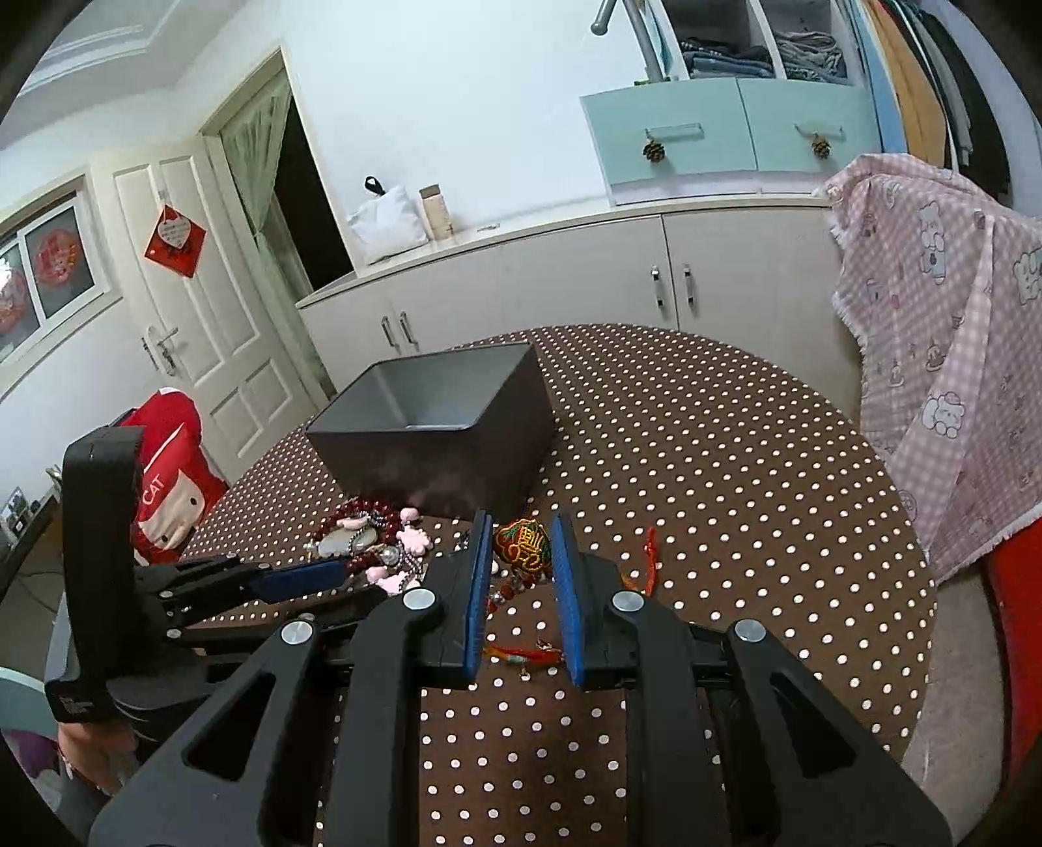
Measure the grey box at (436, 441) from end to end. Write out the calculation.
True size ≈ 15.9 cm
Endpoints: (320, 457), (555, 425)
Size in the image = √((555 − 320)² + (457 − 425)²) = 237 px
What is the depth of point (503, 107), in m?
1.00
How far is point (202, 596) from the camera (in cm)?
13.6
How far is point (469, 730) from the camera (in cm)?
12.7
